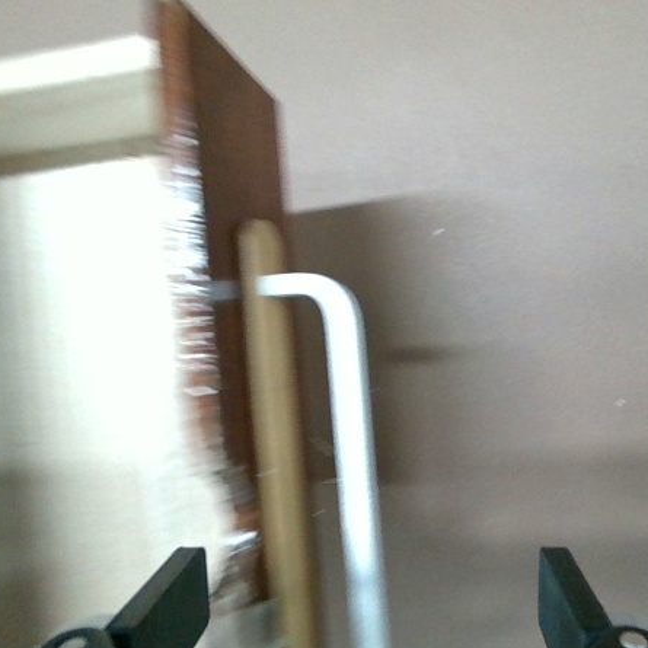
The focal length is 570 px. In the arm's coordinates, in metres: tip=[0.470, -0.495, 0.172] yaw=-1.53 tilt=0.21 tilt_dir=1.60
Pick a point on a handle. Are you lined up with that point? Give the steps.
Handle: pixel (369, 583)
Where the gripper would land: (454, 434)
Gap right in the picture ≈ -0.012 m
Gap up in the picture ≈ -0.024 m
Picture right, in the arm's axes = (cos(yaw), sin(yaw)) = (cos(-1.53), sin(-1.53)) = (0.041, -0.999)
Picture up, in the arm's axes = (-sin(yaw), cos(yaw)) = (0.999, 0.041)
Move = gap right × picture right + gap up × picture up = -0.012 × (0.041, -0.999) + (-0.024) × (0.999, 0.041) = (-0.024, 0.011) m
New position = tip + move = (0.470, -0.495) + (-0.024, 0.011) = (0.446, -0.484) m
Distance to move = √((-0.024)² + 0.011²) = 0.026 m
Lined up (within 0.02 m)? 0.026 ≥ 0.02, so no
